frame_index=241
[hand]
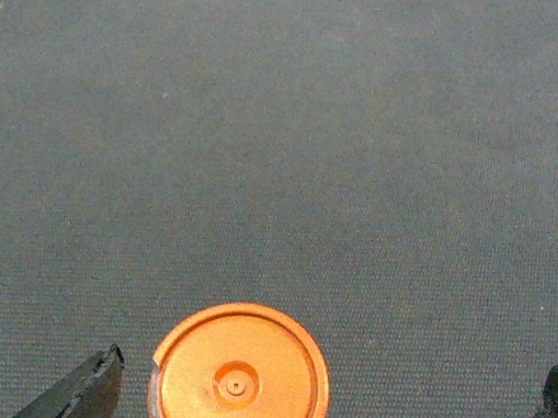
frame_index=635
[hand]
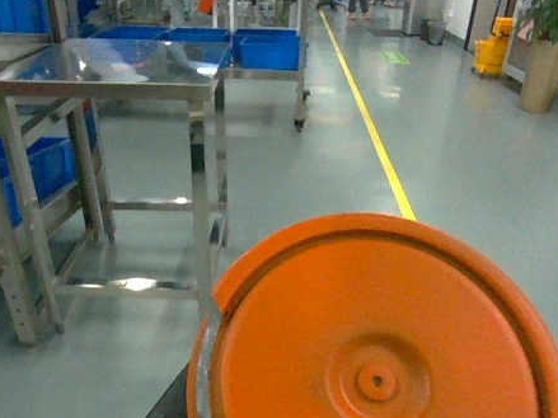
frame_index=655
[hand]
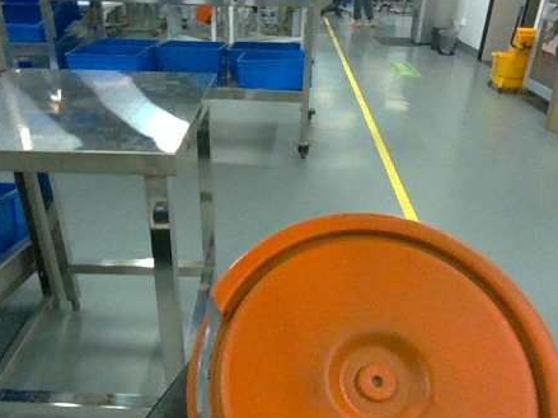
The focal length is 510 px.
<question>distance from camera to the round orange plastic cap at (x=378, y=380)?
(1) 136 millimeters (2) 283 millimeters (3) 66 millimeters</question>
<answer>3</answer>
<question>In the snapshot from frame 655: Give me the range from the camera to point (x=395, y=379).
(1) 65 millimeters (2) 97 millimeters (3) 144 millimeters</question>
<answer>1</answer>
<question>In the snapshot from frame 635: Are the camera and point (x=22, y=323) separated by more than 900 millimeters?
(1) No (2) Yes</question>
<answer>2</answer>
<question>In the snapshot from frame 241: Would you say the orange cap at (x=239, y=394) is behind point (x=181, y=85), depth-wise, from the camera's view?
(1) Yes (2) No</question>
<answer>2</answer>
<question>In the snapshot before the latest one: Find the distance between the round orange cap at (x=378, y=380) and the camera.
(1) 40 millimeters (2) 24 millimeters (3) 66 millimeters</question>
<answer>3</answer>
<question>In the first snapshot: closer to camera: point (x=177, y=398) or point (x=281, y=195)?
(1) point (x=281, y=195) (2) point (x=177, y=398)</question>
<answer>2</answer>
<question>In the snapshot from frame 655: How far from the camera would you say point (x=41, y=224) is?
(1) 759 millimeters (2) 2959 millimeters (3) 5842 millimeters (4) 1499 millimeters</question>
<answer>4</answer>
